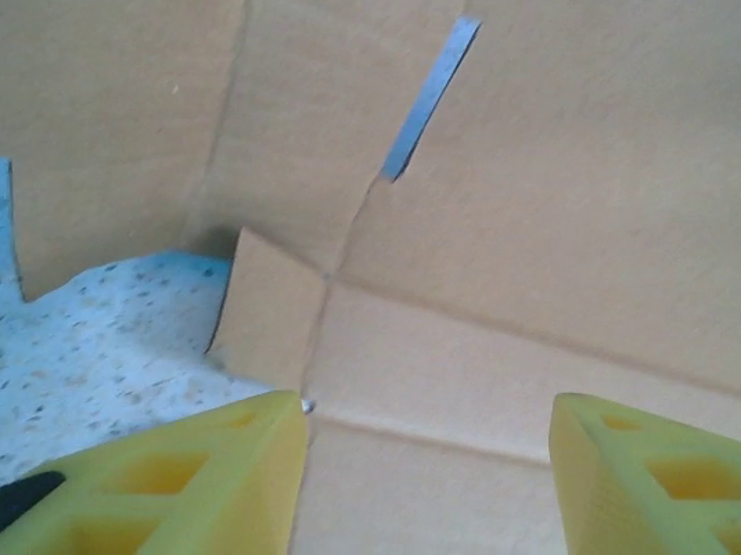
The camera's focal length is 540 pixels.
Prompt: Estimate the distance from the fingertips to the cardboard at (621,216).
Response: about 13.7 cm

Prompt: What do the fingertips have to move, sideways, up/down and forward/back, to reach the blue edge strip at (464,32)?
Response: right: 1.0 cm; up: 5.2 cm; forward: 9.0 cm

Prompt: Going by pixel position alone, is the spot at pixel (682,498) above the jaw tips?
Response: no

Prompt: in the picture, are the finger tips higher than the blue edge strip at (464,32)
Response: no

